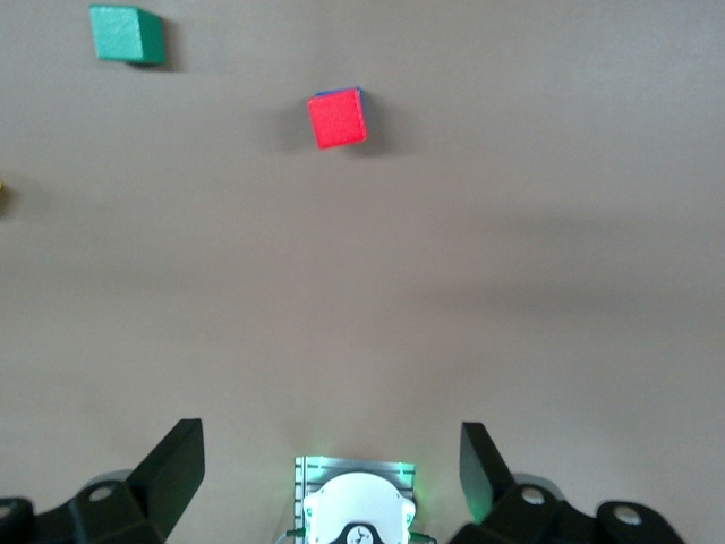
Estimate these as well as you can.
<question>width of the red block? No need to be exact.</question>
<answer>approx. 6 cm</answer>
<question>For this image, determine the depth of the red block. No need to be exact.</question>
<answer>approx. 45 cm</answer>
